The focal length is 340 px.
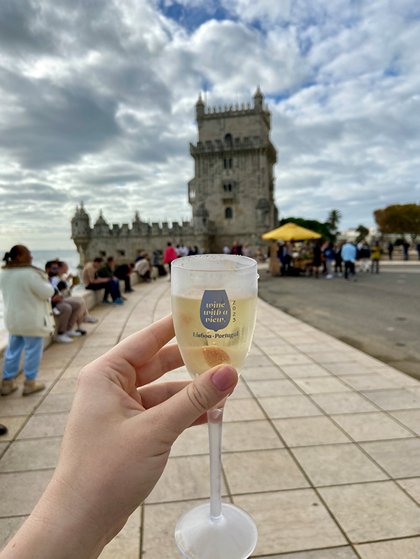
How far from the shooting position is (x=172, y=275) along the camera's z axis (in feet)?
3.89

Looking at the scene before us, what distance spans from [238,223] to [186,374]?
108 ft

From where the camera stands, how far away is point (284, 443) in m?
2.55

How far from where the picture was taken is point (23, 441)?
2686 millimetres

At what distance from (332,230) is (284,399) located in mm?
71605

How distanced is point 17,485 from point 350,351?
4091 mm

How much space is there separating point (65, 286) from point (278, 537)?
522 cm

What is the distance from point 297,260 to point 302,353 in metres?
11.6

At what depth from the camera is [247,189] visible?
35.8 m

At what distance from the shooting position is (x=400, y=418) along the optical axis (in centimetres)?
289

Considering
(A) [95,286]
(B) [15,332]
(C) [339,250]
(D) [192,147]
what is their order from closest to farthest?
1. (B) [15,332]
2. (A) [95,286]
3. (C) [339,250]
4. (D) [192,147]

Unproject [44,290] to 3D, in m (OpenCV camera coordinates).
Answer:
(-1.78, 0.12, 3.70)

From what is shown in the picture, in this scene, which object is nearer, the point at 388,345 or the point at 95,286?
the point at 388,345

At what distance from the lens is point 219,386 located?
1028mm

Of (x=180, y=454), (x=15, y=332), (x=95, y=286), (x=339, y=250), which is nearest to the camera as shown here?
(x=180, y=454)

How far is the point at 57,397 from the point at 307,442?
2.45 metres

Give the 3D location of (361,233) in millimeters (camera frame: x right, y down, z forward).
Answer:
(27493, -8445, 62312)

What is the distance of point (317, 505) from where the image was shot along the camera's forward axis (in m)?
1.92

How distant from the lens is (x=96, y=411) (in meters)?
1.07

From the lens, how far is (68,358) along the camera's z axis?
15.4 feet

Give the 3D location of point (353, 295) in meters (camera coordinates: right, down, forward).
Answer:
(4.02, 0.46, 9.61)

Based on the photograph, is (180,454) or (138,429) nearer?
(138,429)

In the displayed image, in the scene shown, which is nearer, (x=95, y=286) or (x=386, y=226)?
(x=95, y=286)
